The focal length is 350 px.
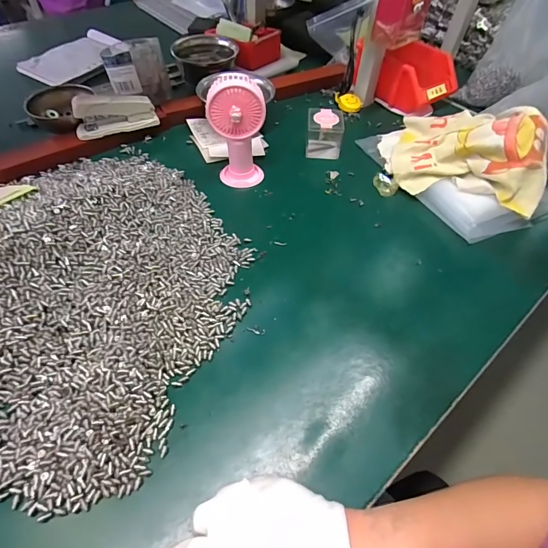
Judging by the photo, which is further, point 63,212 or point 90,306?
point 63,212

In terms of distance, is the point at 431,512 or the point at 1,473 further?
the point at 1,473

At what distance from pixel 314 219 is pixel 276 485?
1.100ft

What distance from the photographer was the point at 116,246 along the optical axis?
0.434 meters

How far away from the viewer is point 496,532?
0.253 metres

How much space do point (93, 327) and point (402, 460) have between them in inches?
12.91

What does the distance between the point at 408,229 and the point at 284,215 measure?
0.563 ft

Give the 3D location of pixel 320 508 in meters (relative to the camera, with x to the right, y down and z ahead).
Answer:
(0.033, 0.165, 0.248)

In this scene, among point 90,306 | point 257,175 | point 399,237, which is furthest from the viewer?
point 257,175

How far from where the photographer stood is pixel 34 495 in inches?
11.14

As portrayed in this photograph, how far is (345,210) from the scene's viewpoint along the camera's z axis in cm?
50.9

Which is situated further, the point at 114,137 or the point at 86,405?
the point at 114,137

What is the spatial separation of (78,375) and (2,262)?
164 mm

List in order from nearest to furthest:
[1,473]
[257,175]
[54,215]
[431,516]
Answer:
[431,516] < [1,473] < [54,215] < [257,175]

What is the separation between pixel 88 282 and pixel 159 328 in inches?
4.27

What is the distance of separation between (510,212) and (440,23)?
57.4 cm

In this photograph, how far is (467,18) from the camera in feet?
2.413

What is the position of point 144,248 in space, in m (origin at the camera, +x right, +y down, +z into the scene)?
(-0.160, -0.032, 0.437)

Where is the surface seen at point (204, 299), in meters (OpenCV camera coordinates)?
(-0.079, 0.029, 0.401)

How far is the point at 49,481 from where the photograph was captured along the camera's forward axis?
0.937ft

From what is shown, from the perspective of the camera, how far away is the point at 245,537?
0.753 ft

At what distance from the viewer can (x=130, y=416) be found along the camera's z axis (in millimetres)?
315

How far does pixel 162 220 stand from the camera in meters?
0.477
